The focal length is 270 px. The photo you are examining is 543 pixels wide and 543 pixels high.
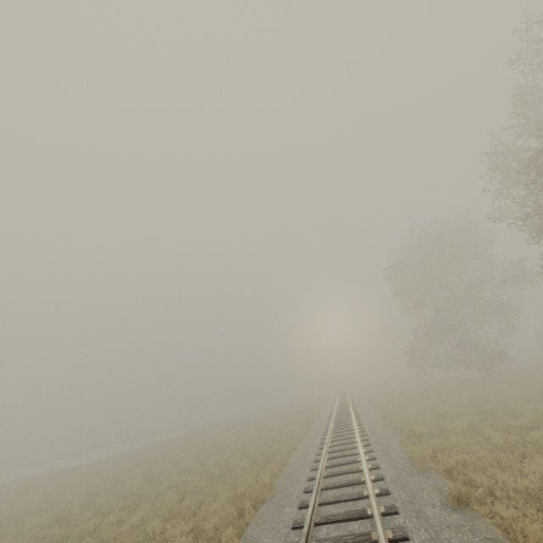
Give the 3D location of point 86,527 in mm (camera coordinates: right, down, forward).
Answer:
(-6999, 9657, 10250)

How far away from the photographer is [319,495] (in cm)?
786

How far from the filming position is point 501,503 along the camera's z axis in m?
6.27

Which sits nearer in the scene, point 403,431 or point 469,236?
point 403,431

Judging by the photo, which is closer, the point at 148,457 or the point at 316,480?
the point at 316,480

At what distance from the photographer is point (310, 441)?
16.3 meters

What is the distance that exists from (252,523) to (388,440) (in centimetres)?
786

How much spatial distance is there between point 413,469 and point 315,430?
12127 mm

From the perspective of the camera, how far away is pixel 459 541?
5020mm

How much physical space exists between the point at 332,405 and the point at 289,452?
1852 centimetres

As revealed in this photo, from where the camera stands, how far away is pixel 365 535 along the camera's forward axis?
5469 millimetres

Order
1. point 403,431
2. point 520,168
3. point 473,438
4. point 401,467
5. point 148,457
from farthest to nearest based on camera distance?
point 148,457 > point 403,431 > point 520,168 > point 473,438 > point 401,467

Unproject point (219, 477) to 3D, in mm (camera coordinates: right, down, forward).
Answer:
(-2513, 9911, 13078)

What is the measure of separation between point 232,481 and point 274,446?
674 cm

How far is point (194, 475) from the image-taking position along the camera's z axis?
14.5 meters

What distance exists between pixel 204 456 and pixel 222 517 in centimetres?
1261

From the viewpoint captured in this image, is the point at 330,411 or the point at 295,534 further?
the point at 330,411

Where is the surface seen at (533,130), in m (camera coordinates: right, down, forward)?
(13.66, -7.37, 14.17)

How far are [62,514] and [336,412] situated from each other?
20.0 metres

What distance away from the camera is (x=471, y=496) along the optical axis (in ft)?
20.2

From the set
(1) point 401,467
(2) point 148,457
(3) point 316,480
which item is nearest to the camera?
(3) point 316,480
